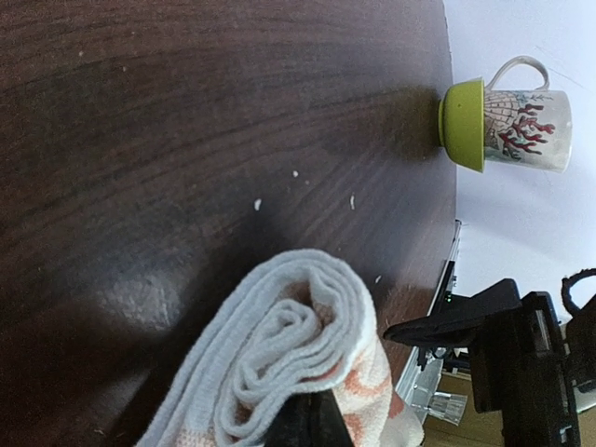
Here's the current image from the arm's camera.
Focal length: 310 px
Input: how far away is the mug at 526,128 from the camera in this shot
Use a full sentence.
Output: The z-distance from the camera to the mug at 526,128 is 24.9 centimeters.
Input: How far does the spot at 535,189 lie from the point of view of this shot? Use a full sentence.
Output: In camera coordinates, the spot at 535,189 has a depth of 46.4 centimeters.
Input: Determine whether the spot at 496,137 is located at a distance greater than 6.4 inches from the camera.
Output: yes
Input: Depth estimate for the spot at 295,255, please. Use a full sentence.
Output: From the viewpoint of this photo, the spot at 295,255 is 9.3 centimeters away.
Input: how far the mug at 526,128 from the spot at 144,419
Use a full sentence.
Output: The mug at 526,128 and the spot at 144,419 are 35.6 centimeters apart.
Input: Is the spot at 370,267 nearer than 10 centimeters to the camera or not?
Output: no
